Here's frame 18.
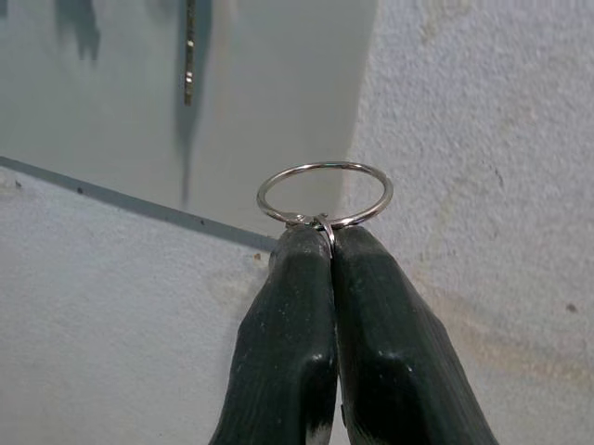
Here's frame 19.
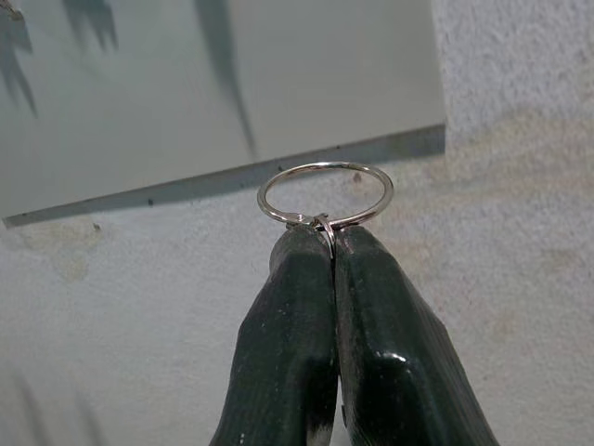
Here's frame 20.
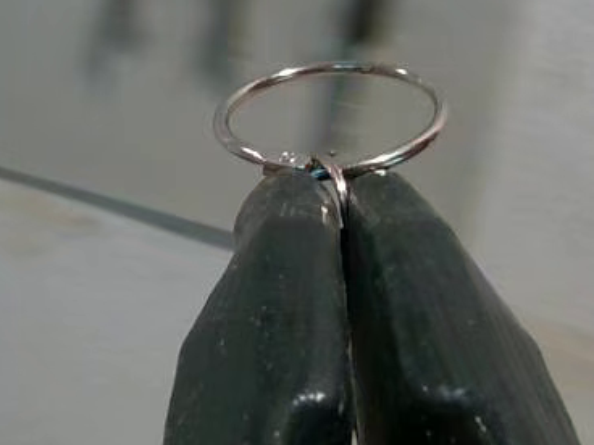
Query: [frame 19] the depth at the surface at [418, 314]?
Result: ~6.4cm
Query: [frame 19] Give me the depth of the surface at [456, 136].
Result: ~13.0cm
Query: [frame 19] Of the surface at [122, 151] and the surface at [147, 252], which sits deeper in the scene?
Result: The surface at [147, 252]
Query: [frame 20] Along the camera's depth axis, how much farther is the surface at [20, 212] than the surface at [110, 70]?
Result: ~6.1cm
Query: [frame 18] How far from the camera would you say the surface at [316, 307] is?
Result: ~6.5cm
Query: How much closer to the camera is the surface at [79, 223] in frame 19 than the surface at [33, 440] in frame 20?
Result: 22.3cm
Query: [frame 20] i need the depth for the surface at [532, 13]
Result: ~26.5cm
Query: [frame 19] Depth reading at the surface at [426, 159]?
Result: ~13.7cm
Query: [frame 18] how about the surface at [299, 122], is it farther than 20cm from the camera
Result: No
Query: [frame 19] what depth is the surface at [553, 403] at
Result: ~16.1cm
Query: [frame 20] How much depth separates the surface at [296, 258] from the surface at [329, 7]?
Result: ~21.4cm
